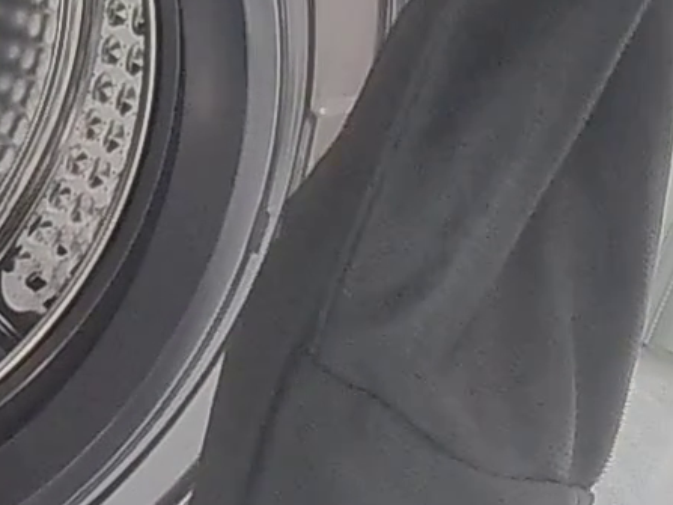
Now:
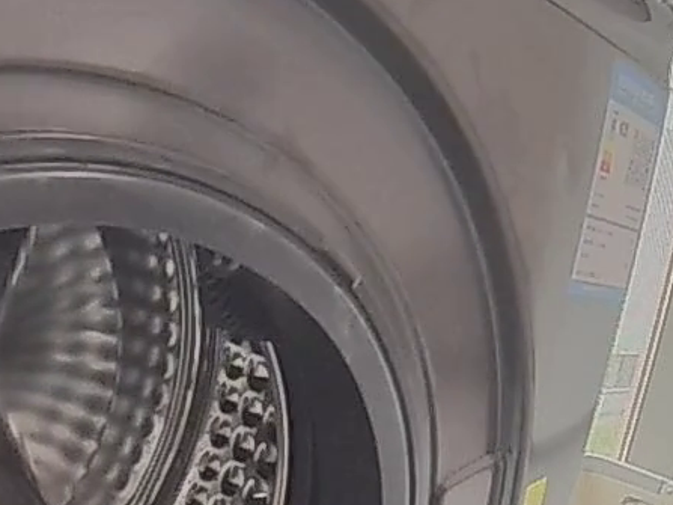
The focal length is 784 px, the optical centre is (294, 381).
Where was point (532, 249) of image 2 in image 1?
out of view
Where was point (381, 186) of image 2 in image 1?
out of view
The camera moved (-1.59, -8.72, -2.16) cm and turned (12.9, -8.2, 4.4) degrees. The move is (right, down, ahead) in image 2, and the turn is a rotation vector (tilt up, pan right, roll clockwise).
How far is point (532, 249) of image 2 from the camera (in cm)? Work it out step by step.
In image 1: out of view, so can't triangulate
Depth by eye ≈ 32.7 cm
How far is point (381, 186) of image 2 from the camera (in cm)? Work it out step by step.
In image 1: out of view, so can't triangulate
Depth by eye ≈ 26.7 cm
